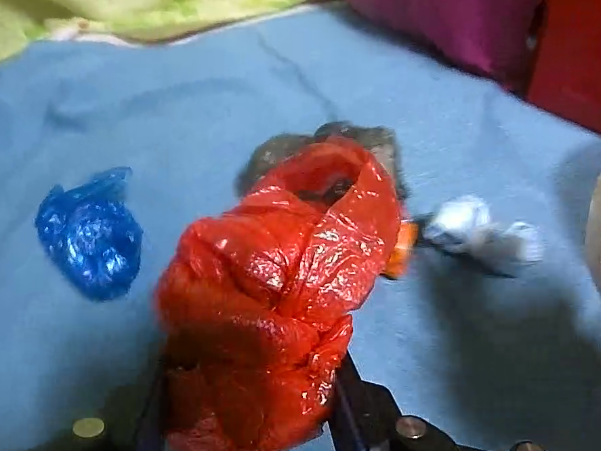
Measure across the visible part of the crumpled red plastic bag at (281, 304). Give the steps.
Real size ≈ 5.2 cm
Endpoints: (171, 260), (351, 333)
Size in pixels = sqrt((351 - 171)^2 + (333 - 260)^2) = 194 px
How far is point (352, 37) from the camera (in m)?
0.517
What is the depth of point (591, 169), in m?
0.286
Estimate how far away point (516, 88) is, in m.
0.369
